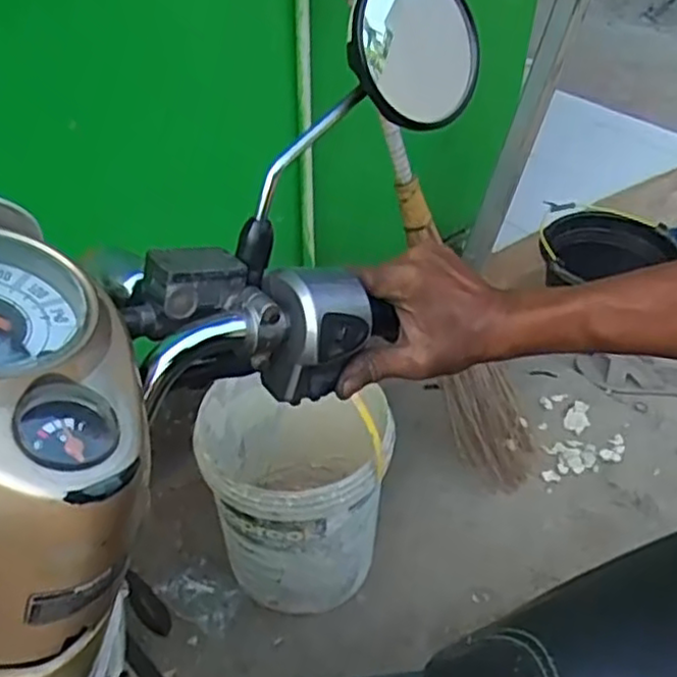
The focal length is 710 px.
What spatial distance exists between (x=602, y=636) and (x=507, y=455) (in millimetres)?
928

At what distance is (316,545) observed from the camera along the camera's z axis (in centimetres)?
109.2

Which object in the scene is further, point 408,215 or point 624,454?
point 624,454

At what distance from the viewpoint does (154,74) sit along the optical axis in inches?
51.56

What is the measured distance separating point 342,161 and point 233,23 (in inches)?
11.63

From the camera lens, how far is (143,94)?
53.14 inches

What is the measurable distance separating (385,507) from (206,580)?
0.342m

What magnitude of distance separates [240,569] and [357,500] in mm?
287

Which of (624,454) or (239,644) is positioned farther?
(624,454)

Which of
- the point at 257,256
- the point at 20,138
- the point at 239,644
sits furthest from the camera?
the point at 20,138

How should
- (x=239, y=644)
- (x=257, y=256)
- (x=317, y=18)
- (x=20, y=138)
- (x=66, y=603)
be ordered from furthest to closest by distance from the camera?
(x=20, y=138), (x=239, y=644), (x=317, y=18), (x=257, y=256), (x=66, y=603)

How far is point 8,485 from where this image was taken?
0.928 ft

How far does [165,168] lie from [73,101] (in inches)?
8.51

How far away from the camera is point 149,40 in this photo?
1.254 meters

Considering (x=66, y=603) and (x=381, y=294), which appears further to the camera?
(x=381, y=294)

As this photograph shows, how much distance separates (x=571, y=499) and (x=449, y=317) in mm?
1066

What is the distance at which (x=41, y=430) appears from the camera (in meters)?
0.309

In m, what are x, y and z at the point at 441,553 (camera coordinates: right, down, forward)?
(0.185, 0.384, 1.292)

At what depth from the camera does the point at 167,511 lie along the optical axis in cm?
135.2

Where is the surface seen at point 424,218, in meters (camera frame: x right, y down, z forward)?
(0.144, -0.200, 1.189)

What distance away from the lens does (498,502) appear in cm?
138.6

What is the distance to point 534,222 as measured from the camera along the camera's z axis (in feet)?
7.312

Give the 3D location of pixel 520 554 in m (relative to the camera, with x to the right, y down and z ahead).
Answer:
(0.330, 0.390, 1.311)
